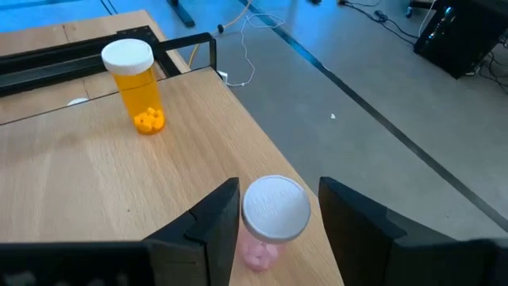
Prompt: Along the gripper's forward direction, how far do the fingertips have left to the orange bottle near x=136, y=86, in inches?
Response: Roughly 2.3 inches.

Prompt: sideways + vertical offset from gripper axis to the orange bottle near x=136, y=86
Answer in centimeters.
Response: 8.3 centimeters left, then 3.4 centimeters up.

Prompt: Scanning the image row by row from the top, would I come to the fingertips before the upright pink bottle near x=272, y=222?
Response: Yes.

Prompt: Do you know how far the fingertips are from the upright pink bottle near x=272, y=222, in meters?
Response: Roughly 0.020 meters.

